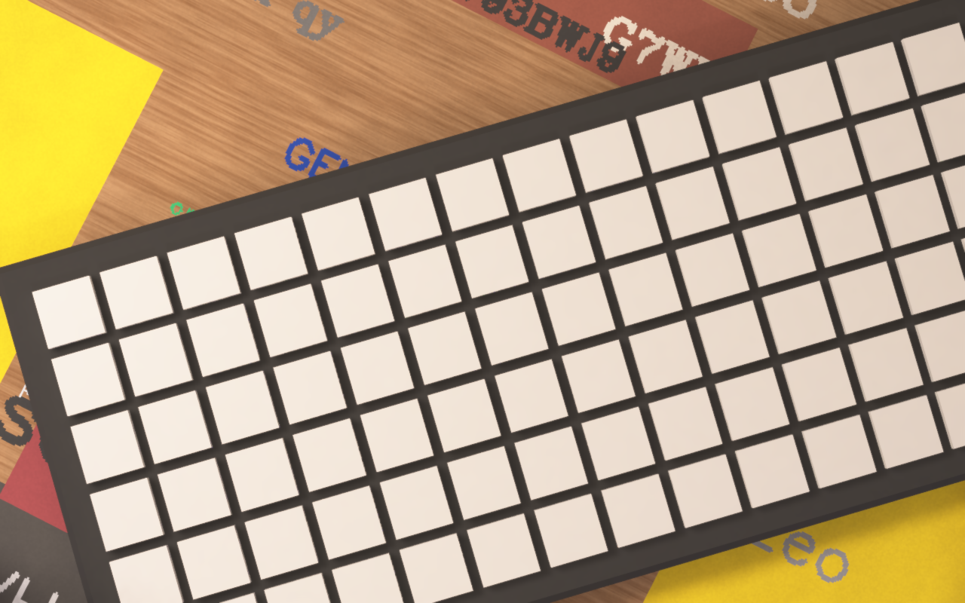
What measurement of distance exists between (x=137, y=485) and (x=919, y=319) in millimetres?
217

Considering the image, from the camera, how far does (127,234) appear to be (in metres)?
0.62

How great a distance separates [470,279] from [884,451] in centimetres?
12.2

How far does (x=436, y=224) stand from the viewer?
620 millimetres

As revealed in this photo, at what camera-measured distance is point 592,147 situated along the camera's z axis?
0.62 meters

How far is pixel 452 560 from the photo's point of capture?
0.62 m

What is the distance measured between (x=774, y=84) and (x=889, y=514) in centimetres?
12.4

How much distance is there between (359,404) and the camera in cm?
62.1

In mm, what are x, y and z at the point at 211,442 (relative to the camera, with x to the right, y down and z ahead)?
(-74, 38, 620)

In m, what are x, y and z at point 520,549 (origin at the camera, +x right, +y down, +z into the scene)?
(0.010, 0.067, 0.617)

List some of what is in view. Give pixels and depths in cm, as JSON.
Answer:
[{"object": "keyboard", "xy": [527, 341], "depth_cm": 61.9}]

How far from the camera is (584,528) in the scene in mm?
617

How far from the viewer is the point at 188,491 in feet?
2.02

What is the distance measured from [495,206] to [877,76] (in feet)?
0.36

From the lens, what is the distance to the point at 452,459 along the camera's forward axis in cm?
62.0
